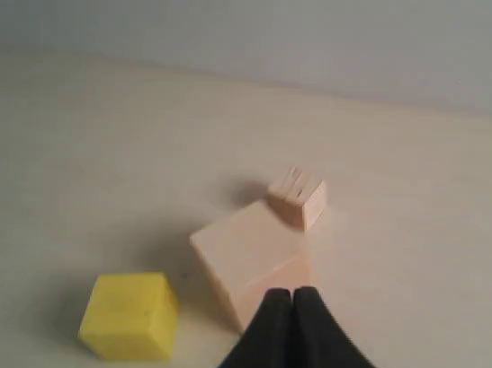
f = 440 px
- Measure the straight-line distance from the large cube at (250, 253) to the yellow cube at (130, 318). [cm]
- It's about 11.2 cm.
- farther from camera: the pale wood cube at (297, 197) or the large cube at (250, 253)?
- The pale wood cube.
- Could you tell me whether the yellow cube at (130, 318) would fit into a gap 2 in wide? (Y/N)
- N
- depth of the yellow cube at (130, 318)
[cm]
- Estimated at 37.0 cm.
